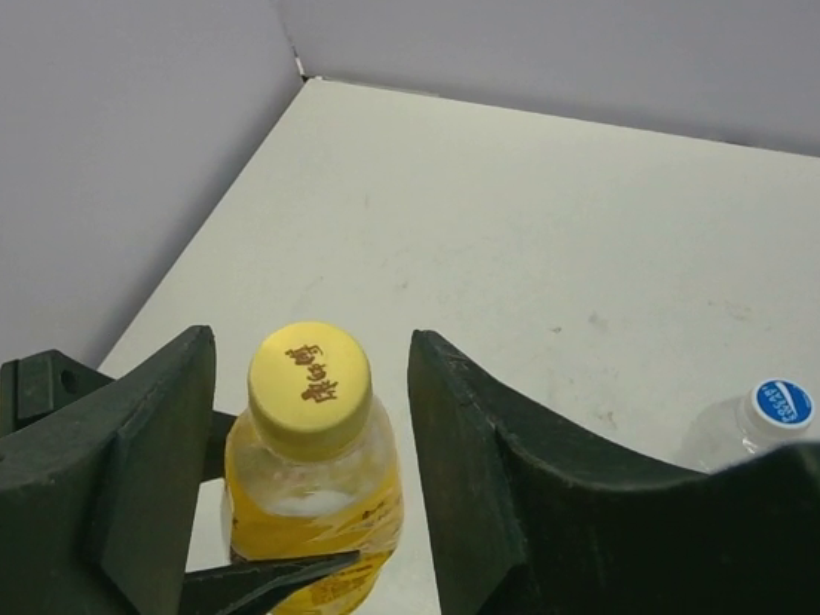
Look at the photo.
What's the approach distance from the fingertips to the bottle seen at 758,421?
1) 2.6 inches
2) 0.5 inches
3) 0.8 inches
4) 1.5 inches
1)
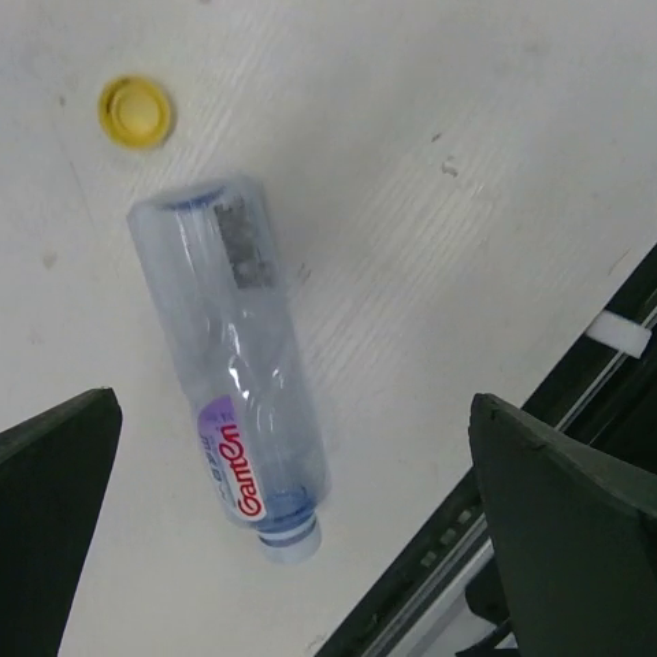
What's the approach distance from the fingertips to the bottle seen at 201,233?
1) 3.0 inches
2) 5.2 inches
2)
